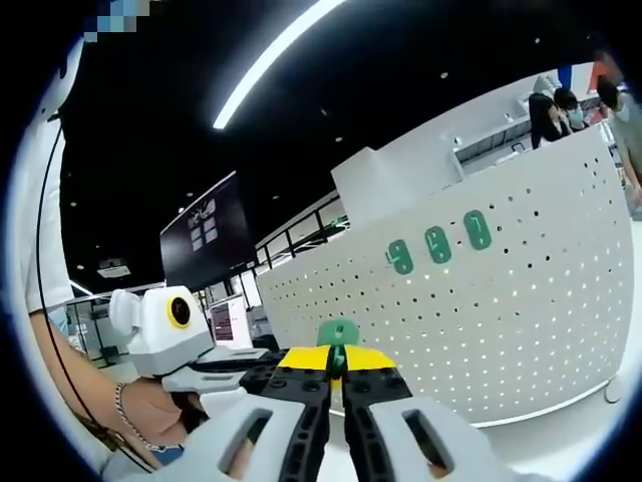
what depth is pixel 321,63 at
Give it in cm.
Maybe 153.1 cm.
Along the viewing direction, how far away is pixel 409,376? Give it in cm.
Roughly 26.6 cm.
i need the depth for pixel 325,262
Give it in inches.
About 13.6 in from the camera.
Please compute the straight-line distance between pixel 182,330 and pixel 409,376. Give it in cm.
Roughly 30.5 cm.
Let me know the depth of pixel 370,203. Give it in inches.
It's 111.3 in away.
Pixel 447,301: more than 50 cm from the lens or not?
no
